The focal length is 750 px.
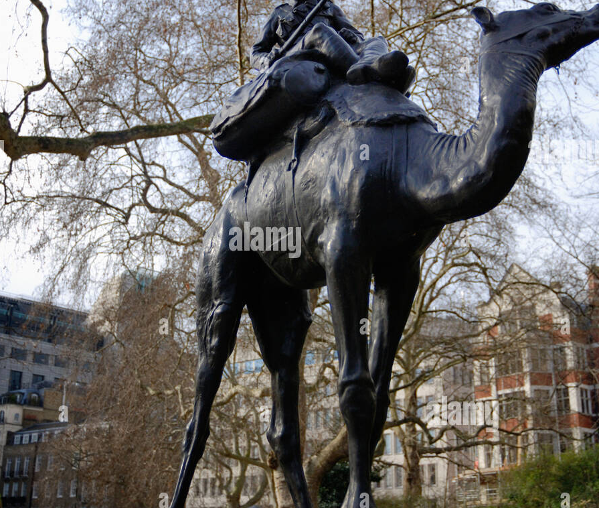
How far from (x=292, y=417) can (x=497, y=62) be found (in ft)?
6.07

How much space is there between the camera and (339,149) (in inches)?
128

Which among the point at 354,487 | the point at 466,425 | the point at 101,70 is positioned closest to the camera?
the point at 354,487

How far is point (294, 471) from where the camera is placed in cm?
350

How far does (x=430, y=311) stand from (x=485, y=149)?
17.2 metres

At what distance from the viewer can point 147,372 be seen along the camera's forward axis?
1752cm

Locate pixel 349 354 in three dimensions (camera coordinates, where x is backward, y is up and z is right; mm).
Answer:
(-3029, -409, 200)

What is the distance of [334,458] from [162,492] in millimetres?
5745

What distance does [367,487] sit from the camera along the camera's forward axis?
2.89 metres

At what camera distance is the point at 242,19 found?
657 inches

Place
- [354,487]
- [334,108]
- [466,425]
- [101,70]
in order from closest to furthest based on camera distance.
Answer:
[354,487]
[334,108]
[101,70]
[466,425]

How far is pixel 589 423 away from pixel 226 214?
39915mm

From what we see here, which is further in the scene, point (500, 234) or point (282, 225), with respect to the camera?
point (500, 234)

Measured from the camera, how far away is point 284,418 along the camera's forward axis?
141 inches

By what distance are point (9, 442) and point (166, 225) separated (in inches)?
1834

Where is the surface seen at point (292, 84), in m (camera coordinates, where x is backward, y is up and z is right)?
(-3.44, 0.78, -0.04)

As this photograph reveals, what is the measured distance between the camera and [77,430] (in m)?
21.9

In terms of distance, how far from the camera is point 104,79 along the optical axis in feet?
52.9

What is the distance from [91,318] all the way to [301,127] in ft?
52.7

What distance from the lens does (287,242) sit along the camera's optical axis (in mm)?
3410

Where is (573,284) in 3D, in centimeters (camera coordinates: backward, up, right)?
(-2025, -82, 730)

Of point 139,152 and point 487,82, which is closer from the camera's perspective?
point 487,82

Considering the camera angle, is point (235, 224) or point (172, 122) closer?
point (235, 224)
